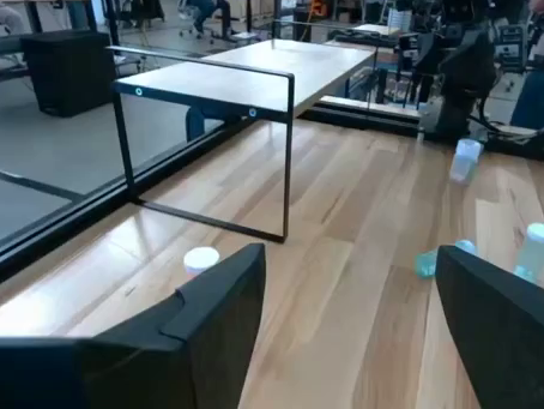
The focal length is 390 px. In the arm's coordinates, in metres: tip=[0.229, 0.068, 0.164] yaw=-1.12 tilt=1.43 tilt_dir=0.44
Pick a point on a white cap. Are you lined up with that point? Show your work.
White cap: at (541, 233)
Where the gripper would land if lowered straight down: below the picture
Error right in the picture ≈ 0.197 m
Error up in the picture ≈ 0.210 m
Picture right, in the arm's axes = (cos(yaw), sin(yaw)) = (cos(-1.12), sin(-1.12)) = (0.436, -0.900)
Picture up, in the arm's axes = (-sin(yaw), cos(yaw)) = (0.900, 0.436)
Move = error right * picture right + error up * picture up = 0.197 * (0.436, -0.900) + 0.210 * (0.900, 0.436) = (0.275, -0.086) m
Goal = tip + move = (0.229, 0.068) + (0.275, -0.086) = (0.504, -0.018) m
Distance to move = sqrt(0.275^2 + (-0.086)^2) = 0.288 m
Lined up (within 0.02 m)? 0.288 >= 0.02, so no
